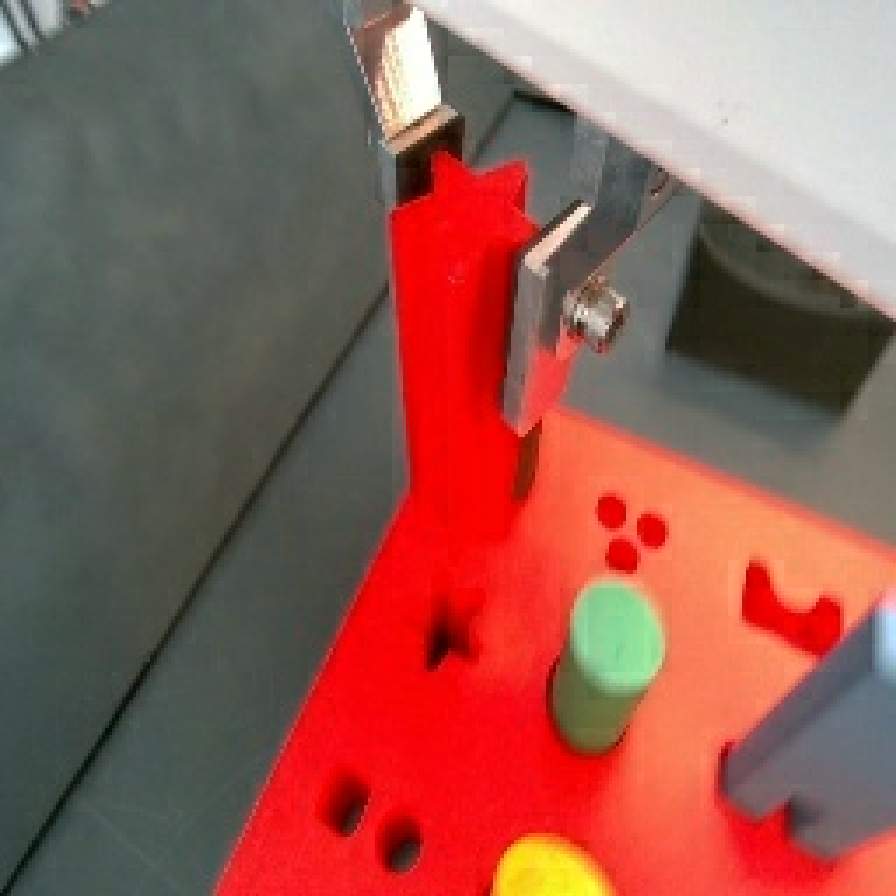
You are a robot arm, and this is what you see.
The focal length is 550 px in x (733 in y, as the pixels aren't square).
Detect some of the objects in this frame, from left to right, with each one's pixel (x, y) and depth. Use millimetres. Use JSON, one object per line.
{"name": "red board with holes", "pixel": [421, 747], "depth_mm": 227}
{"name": "green cylinder", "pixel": [614, 649], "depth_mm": 191}
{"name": "gray plastic block", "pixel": [824, 757], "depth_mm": 169}

